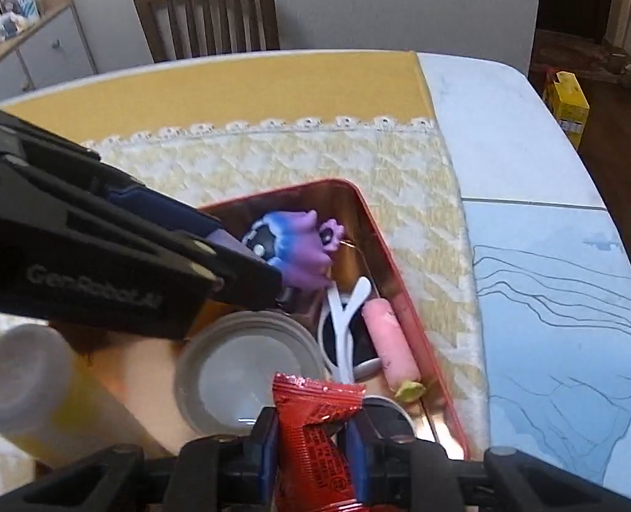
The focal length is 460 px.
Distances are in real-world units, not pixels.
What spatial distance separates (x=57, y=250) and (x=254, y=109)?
39.8 cm

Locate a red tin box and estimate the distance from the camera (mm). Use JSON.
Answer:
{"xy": [378, 236], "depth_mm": 229}

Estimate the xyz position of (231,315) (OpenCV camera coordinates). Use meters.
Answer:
(-0.044, 0.031, 0.236)

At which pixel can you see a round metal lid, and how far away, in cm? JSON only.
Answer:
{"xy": [245, 366], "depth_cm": 22.4}

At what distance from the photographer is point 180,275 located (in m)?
0.104

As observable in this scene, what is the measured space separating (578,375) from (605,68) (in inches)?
102.21

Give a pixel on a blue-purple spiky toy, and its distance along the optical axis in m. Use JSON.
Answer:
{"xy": [292, 243], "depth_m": 0.237}

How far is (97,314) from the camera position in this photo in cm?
9.4

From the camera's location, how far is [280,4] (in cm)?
110.1

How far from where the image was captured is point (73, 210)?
0.090 meters

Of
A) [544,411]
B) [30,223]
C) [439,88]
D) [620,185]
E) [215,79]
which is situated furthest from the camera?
[620,185]

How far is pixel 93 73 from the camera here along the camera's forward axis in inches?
47.85

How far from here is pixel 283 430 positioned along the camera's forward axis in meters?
0.126

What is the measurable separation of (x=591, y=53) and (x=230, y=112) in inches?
104.90

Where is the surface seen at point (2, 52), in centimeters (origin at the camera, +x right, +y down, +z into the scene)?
(-72.5, -50.4, 81.9)

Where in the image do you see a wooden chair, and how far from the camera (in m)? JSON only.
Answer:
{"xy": [208, 11], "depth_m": 1.080}

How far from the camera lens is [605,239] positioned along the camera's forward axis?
30.3 centimetres

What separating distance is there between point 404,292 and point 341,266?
0.242ft

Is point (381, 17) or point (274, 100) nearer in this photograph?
point (274, 100)

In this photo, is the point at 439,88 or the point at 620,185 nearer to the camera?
the point at 439,88

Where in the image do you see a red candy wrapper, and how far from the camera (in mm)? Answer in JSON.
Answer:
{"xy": [319, 446], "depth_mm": 125}

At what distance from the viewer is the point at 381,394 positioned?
221 millimetres

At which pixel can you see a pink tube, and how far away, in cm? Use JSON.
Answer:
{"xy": [390, 348], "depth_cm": 22.4}
